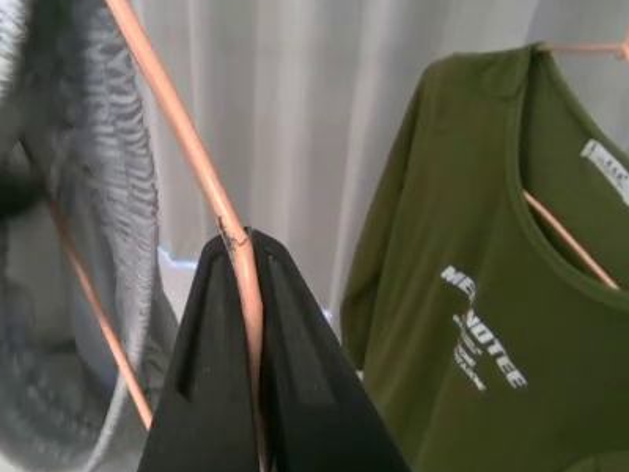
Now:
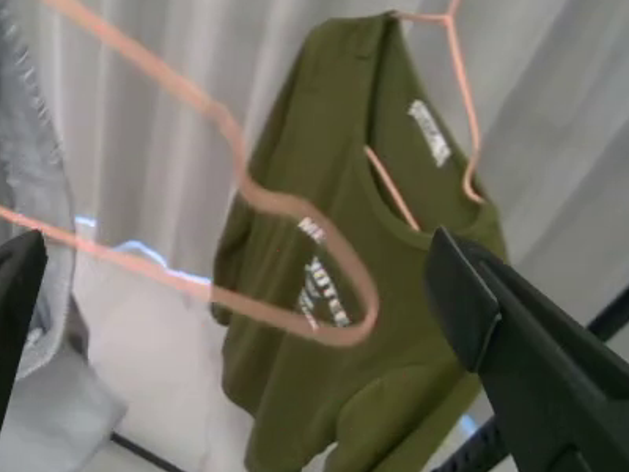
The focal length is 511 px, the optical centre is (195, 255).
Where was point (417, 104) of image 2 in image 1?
[591, 144]
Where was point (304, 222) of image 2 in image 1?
[447, 271]
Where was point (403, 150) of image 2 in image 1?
[576, 195]
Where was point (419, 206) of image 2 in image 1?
[612, 261]
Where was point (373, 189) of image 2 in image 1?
[542, 240]
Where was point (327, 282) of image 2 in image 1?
[491, 338]
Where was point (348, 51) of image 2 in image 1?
[484, 88]
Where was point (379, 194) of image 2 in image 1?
[550, 245]
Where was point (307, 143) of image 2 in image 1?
[444, 188]
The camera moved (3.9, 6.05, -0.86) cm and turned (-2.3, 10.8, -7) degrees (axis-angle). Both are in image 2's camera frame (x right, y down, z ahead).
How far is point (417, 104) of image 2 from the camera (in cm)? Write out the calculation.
Match in image 1: (591, 144)
Lens distortion: too large to triangulate
Estimated depth ~ 42.7 cm
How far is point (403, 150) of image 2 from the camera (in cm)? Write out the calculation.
Match in image 1: (576, 195)
Lens distortion: too large to triangulate
Estimated depth ~ 44.1 cm
